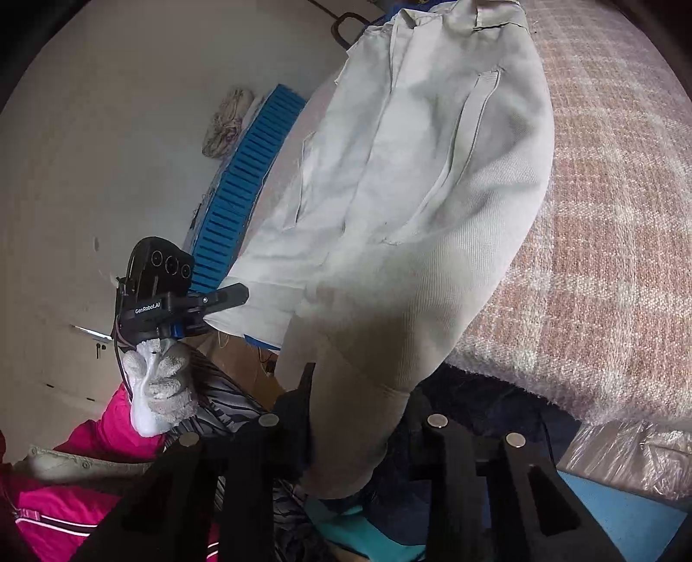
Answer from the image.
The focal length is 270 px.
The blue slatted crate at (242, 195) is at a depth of 1.62 metres.
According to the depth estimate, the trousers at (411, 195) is 0.14 metres from the camera.
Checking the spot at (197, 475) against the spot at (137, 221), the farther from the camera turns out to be the spot at (137, 221).
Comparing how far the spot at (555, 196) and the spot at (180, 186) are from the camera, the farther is the spot at (180, 186).
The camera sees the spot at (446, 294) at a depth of 0.10 metres.
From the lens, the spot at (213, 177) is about 2.20 metres away.
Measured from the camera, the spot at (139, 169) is 1.68 metres away.
